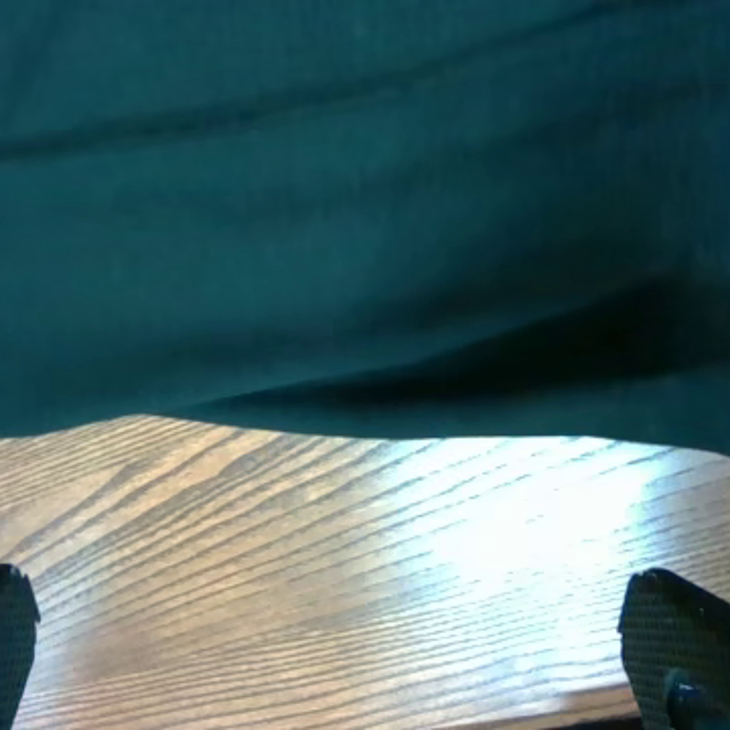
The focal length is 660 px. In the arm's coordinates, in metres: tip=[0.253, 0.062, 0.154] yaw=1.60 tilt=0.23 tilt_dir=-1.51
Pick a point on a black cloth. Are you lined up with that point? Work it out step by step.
Black cloth: pixel (347, 215)
Going straight down, the gripper lands at: (430, 273)
Offset right in the picture ≈ -0.030 m
Offset up in the picture ≈ 0.019 m
Picture right, in the arm's axes = (cos(yaw), sin(yaw)) = (cos(1.60), sin(1.60)) = (-0.029, 1.000)
Picture up, in the arm's axes = (-sin(yaw), cos(yaw)) = (-1.000, -0.029)
Move = offset right * picture right + offset up * picture up = -0.030 * (-0.029, 1.000) + 0.019 * (-1.000, -0.029) = (-0.018, -0.031) m
New position = tip + move = (0.253, 0.062) + (-0.018, -0.031) = (0.235, 0.031) m
Length of the move = sqrt((-0.018)^2 + (-0.031)^2) = 0.036 m
Lined up (within 0.02 m)? 0.036 >= 0.02, so no
